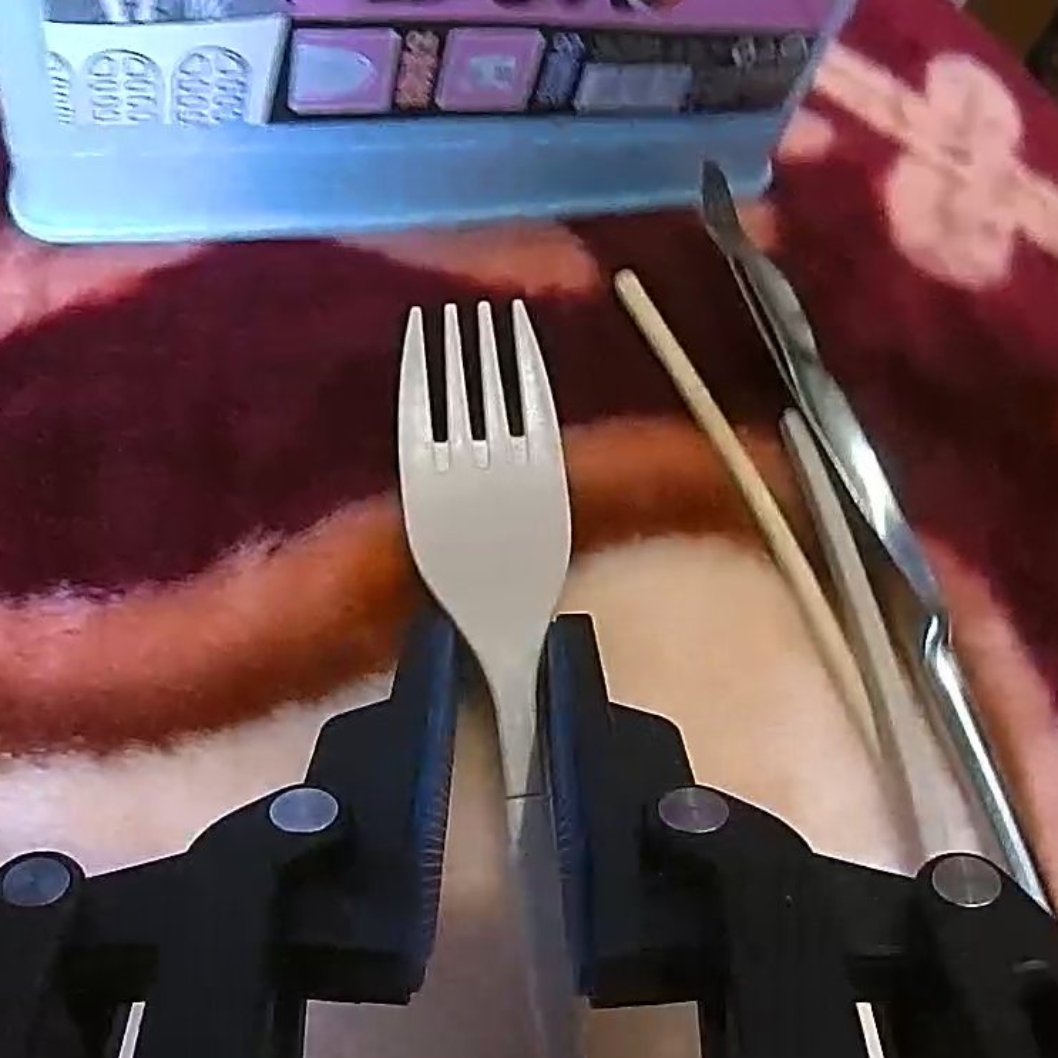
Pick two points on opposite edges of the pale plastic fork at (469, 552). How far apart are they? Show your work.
True size: about 2.4 cm
Endpoints: (414, 560), (569, 540)
Size in pixels = sqrt((569 - 414)^2 + (560 - 540)^2) = 156 px
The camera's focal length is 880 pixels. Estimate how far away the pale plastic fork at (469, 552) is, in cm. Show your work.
Depth = focal length * true size / size in pixels = 880 * 2.4 / 156 = 13.5 cm
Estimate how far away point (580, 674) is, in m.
0.10
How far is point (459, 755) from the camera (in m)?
0.12
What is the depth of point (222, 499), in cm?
13.3
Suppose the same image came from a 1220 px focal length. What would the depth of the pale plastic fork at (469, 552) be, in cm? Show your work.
Depth = focal length * true size / size in pixels = 1220 * 2.4 / 156 = 18.8 cm
